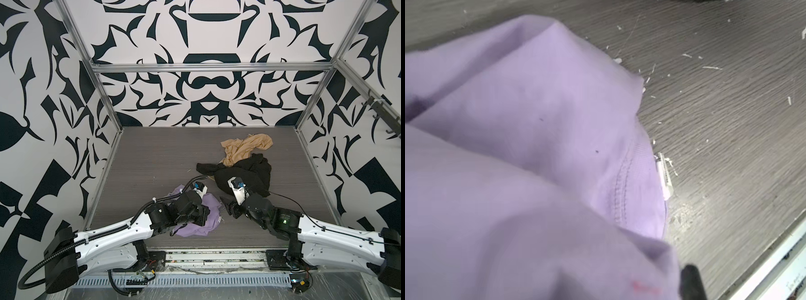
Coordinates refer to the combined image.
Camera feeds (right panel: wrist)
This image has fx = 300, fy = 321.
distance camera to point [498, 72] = 5.8 in
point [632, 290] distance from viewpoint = 3.0 in
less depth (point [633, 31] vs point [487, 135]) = point [487, 135]
